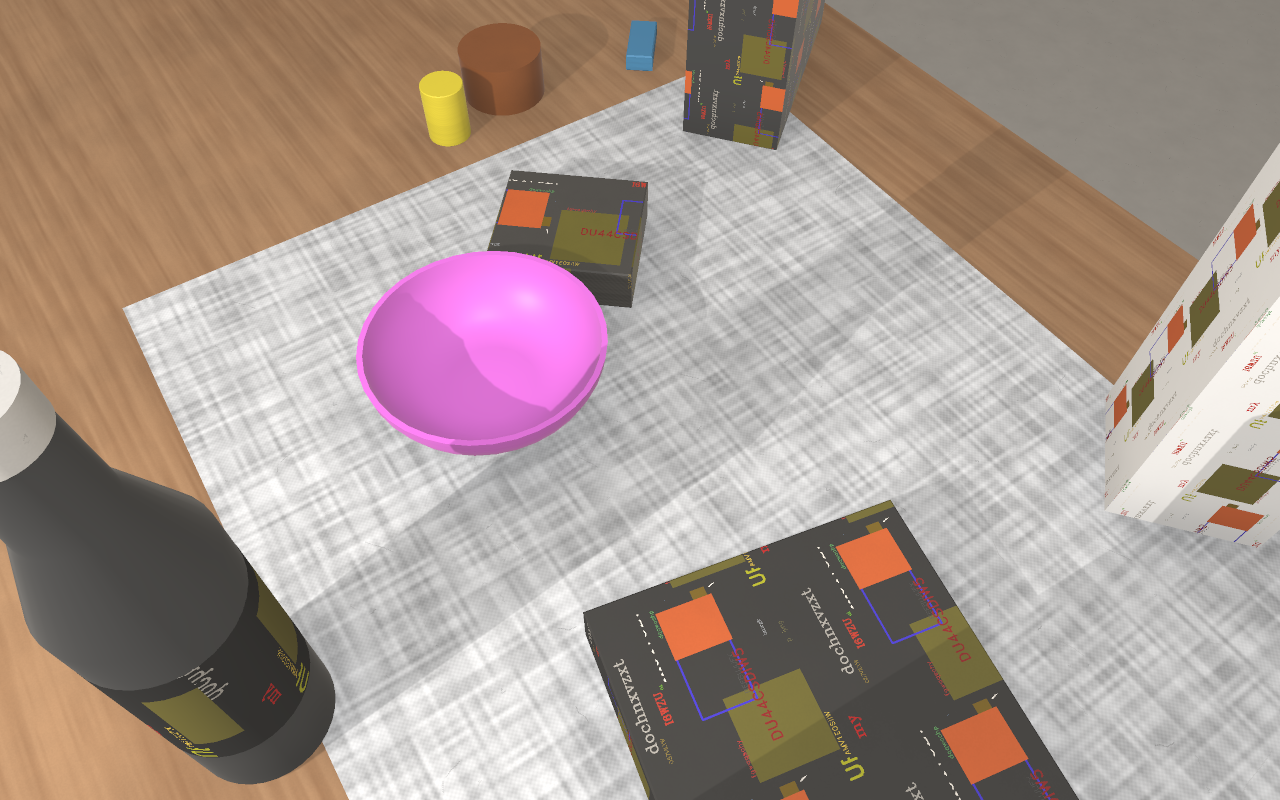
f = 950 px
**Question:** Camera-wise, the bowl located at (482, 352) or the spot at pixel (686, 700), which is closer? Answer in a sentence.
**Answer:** That would be the spot at pixel (686, 700).

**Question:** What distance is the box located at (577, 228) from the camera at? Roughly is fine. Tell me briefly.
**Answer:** Depth: 54 cm.

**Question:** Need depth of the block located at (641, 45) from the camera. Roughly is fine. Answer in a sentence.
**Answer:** It's about 68 cm away.

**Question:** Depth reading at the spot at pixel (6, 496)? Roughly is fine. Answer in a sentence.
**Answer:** The depth is 23 cm.

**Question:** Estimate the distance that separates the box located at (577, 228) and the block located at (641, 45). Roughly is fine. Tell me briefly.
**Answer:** Roughly 21 cm.

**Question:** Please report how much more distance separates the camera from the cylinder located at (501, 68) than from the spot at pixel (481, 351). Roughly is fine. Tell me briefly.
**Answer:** Around 10 cm deeper.

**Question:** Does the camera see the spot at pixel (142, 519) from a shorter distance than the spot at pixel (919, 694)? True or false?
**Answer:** true

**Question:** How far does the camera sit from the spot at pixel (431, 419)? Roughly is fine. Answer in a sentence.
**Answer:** I'd estimate 49 cm.

